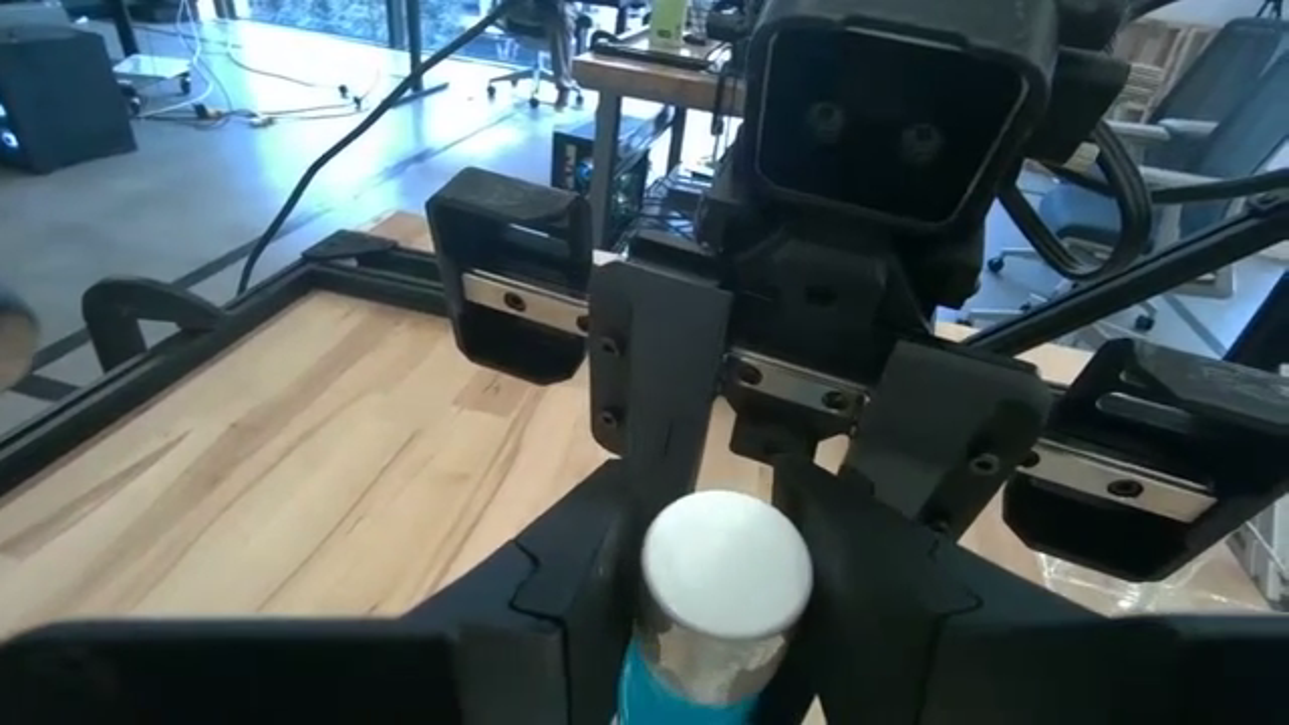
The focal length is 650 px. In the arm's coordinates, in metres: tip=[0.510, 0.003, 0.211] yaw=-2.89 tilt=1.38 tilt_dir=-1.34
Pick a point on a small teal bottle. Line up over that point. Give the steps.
Small teal bottle: at (728, 572)
Spot straight below the gripper: below the image
Offset right in the image ≈ 0.000 m
Offset up in the image ≈ -0.026 m, after correcting for the viewing angle (in raw pixels, the point is above the landing spot)
Image right, in the arm's axes = (cos(yaw), sin(yaw)) = (cos(-2.89), sin(-2.89)) = (-0.969, -0.249)
Image up, in the arm's axes = (-sin(yaw), cos(yaw)) = (0.249, -0.969)
Move = offset right × image right + offset up × image up = 0.000 × (-0.969, -0.249) + (-0.026) × (0.249, -0.969) = (-0.006, 0.025) m
Target = tip + move = (0.510, 0.003) + (-0.006, 0.025) = (0.504, 0.028) m
Length of the move = √((-0.006)² + 0.025²) = 0.026 m
Already lined up (within 0.02 m)? 0.026 ≥ 0.02, so no
